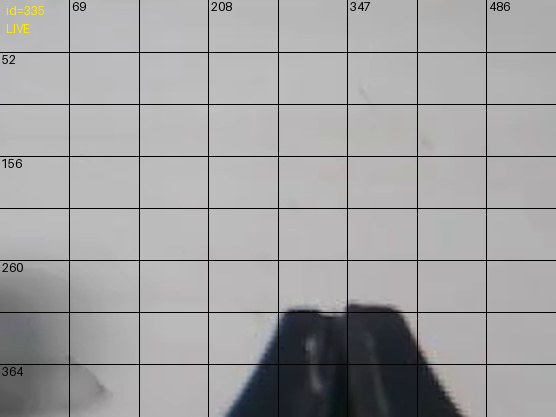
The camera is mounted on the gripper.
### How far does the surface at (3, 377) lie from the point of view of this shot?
approximately 516 millimetres

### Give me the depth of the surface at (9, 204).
approximately 611 millimetres

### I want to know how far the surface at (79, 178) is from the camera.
approximately 615 millimetres

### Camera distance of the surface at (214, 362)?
approximately 497 millimetres

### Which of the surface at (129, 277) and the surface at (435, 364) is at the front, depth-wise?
the surface at (435, 364)

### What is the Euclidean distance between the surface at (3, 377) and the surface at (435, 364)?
approximately 202 millimetres

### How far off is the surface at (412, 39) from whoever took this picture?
approximately 658 millimetres

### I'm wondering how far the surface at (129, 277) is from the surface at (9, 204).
approximately 105 millimetres

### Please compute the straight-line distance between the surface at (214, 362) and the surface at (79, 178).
approximately 170 millimetres

